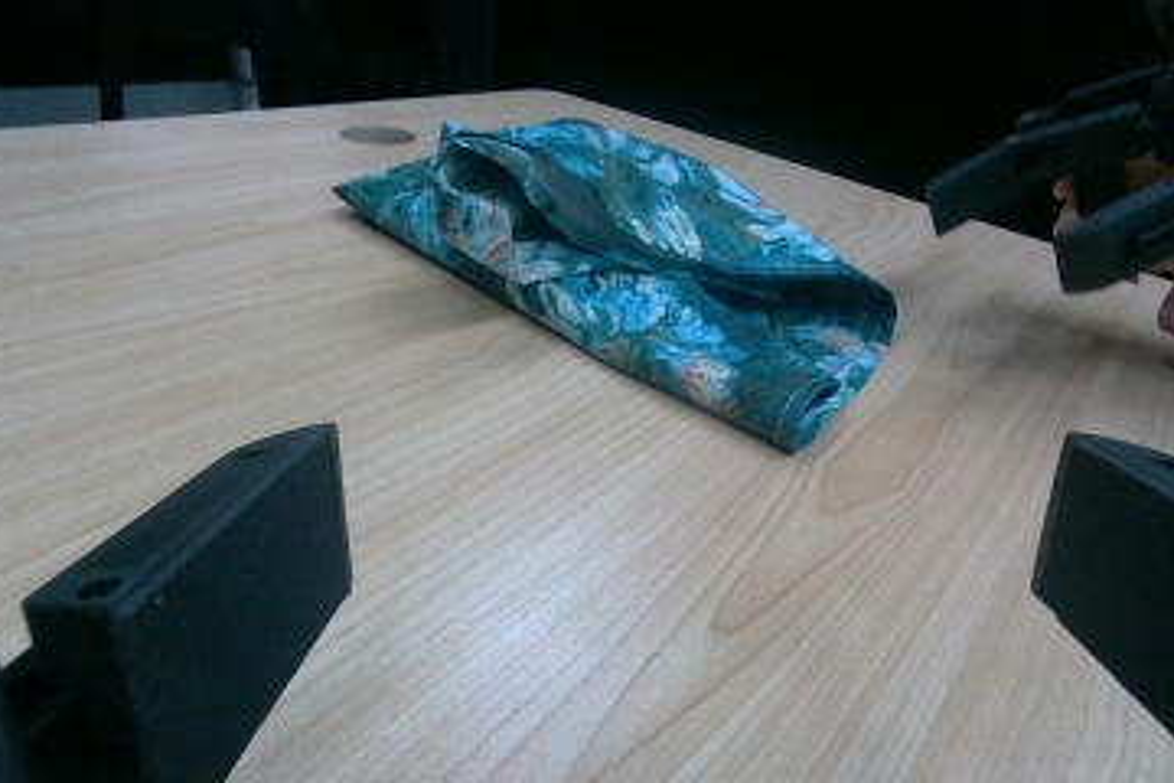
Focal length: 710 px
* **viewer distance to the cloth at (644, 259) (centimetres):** 28.0
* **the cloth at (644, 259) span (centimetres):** 17.9
